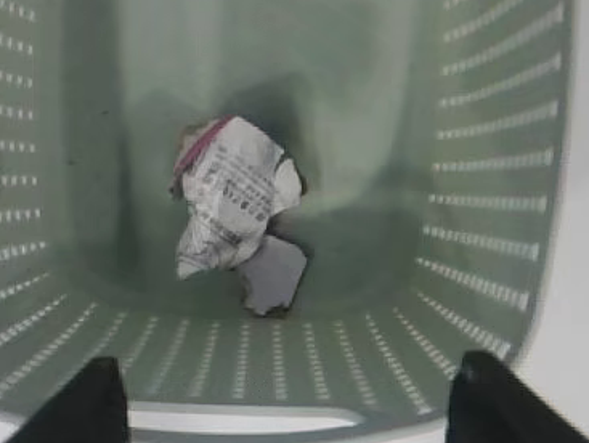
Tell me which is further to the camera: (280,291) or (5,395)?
(280,291)

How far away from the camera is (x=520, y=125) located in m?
0.199

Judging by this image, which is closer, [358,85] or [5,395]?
[5,395]

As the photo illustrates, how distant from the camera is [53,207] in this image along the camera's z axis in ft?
0.832

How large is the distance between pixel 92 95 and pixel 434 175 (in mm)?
114

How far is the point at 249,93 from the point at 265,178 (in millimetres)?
35

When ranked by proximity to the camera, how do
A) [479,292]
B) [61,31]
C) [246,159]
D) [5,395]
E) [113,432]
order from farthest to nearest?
1. [61,31]
2. [246,159]
3. [479,292]
4. [5,395]
5. [113,432]

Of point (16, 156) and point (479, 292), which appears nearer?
point (479, 292)

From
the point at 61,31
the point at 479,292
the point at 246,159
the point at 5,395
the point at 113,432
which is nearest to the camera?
the point at 113,432

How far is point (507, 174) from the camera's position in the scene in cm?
20.5

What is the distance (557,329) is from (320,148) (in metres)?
0.101

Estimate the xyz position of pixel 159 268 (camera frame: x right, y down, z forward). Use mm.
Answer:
(-45, 16, 261)

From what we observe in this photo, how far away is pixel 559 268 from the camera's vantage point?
0.267 metres

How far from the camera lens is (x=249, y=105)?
10.24 inches

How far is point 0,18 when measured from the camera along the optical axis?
230mm

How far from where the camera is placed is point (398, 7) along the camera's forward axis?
0.853 feet

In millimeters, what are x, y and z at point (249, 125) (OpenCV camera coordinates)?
(-13, -28, 233)

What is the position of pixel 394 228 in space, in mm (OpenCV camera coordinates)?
(33, 2, 261)

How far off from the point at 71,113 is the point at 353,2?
0.327 ft

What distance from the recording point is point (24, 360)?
196mm

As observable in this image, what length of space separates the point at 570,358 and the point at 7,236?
18.5 centimetres

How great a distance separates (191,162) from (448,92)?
0.084m

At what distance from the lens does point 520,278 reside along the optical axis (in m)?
0.186
